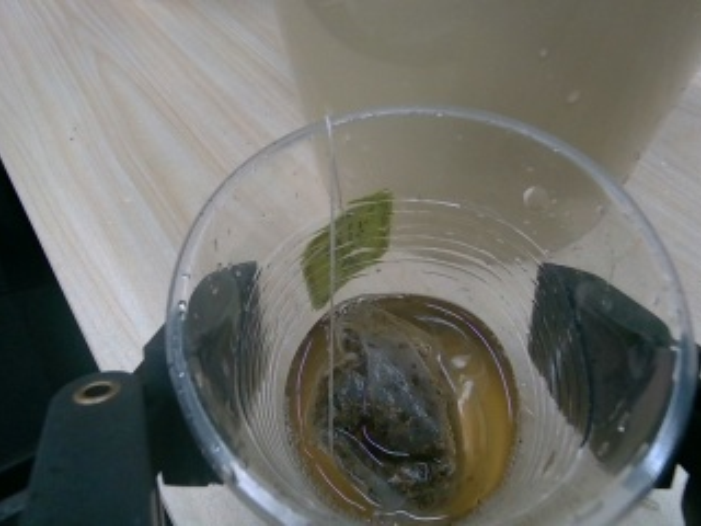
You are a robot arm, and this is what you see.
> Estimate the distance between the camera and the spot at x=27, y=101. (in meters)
about 0.246 metres
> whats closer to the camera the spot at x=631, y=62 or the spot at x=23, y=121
the spot at x=631, y=62
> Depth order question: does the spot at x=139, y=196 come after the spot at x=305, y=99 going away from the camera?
yes
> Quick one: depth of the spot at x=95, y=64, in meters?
about 0.262 metres
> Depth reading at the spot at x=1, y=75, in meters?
about 0.260 metres
